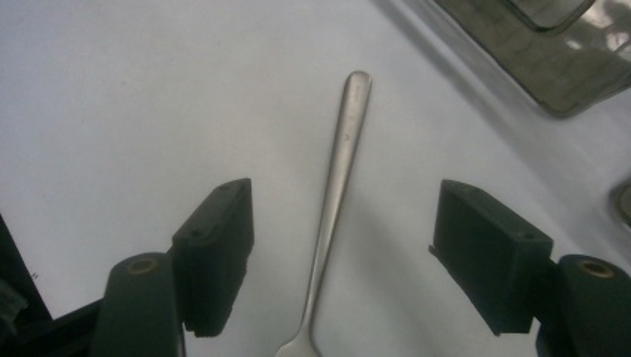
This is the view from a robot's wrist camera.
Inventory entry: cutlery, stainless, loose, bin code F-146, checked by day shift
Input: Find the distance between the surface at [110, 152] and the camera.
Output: around 7 inches
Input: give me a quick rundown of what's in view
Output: A metal utensil lies on a pale surface, with its head cut off at the bottom of the frame. Part of a see-through greyish-green container is at the top right, and something dark and rounded is cut off at the right edge. Dark gripper fingers come in from both lower sides.
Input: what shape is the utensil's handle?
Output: Long and thin, with a rounded end
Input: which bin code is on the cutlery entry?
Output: The bin code is F-146.
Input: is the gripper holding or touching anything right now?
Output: No, it doesn't appear to be holding or touching anything.
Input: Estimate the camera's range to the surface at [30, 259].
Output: around 6 inches
